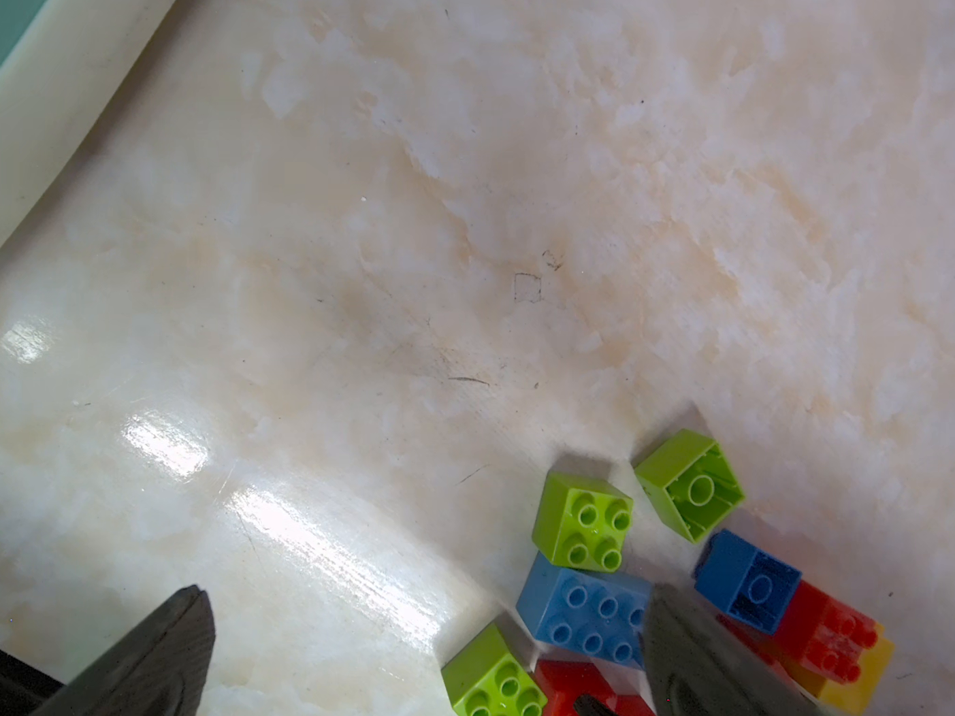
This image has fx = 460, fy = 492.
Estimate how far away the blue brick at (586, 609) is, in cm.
19.0
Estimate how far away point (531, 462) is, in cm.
20.3
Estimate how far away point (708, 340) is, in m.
0.216
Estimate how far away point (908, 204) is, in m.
0.232
